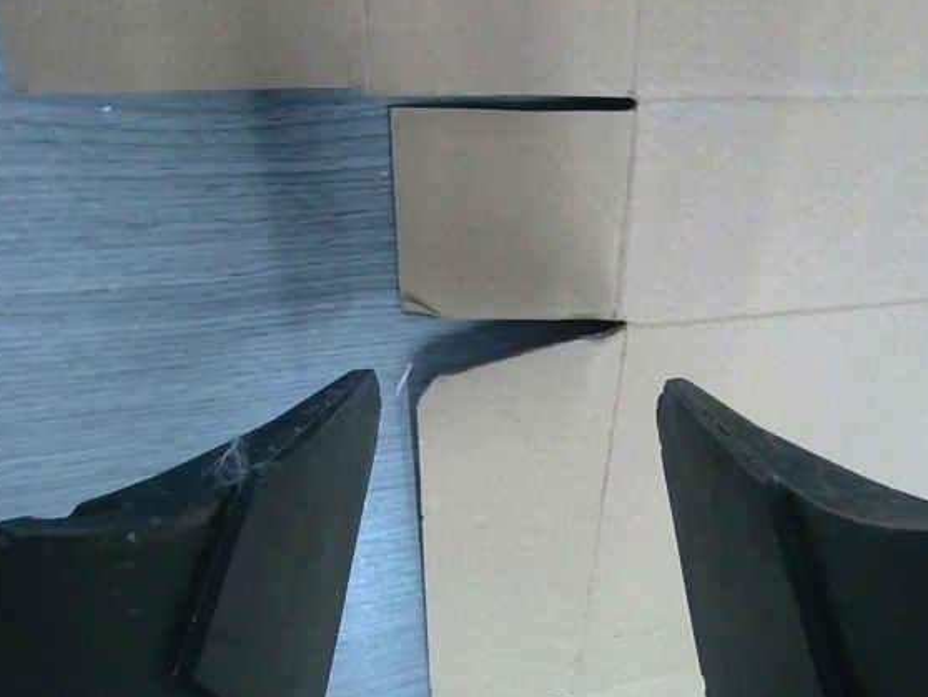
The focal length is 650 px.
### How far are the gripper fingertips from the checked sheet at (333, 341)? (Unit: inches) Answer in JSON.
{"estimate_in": null}

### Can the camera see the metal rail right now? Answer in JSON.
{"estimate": false}

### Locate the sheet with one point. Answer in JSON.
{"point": [787, 203]}

